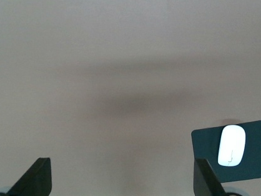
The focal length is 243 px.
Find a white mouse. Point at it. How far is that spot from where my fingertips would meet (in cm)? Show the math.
Where the fingertips would meet: at (122, 164), depth: about 16.4 cm
White mouse: at (231, 145), depth: about 58.0 cm
Forward = object depth - fingertip depth = 58.0 - 16.4 = 41.6 cm
Right of the fingertips: about 23.5 cm
Down from the fingertips: about 11.4 cm
Distance = sqrt(forward^2 + right^2 + down^2) = sqrt(41.6^2 + 23.5^2 + 11.4^2) = 49.1 cm
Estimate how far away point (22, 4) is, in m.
0.532
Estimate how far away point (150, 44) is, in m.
0.544
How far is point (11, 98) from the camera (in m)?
0.592
